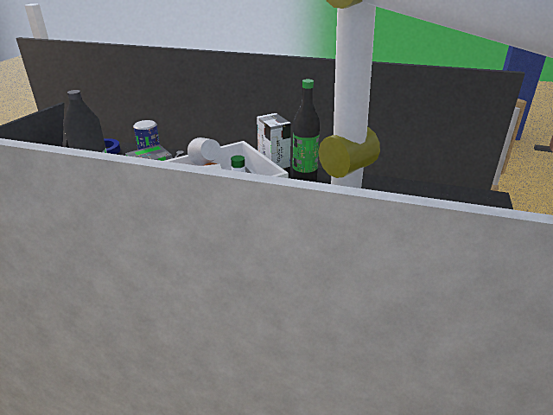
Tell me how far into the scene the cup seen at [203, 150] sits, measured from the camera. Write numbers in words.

one hundred twenty-four centimetres

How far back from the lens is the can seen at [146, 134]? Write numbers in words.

one hundred forty-three centimetres

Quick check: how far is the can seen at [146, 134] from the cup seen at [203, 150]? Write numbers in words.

thirty centimetres

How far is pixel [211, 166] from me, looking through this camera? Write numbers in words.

one hundred twenty-three centimetres

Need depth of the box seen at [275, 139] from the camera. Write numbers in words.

one hundred twenty-seven centimetres

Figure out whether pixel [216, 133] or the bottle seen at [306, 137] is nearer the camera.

the bottle seen at [306, 137]

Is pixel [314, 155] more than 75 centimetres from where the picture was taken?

yes

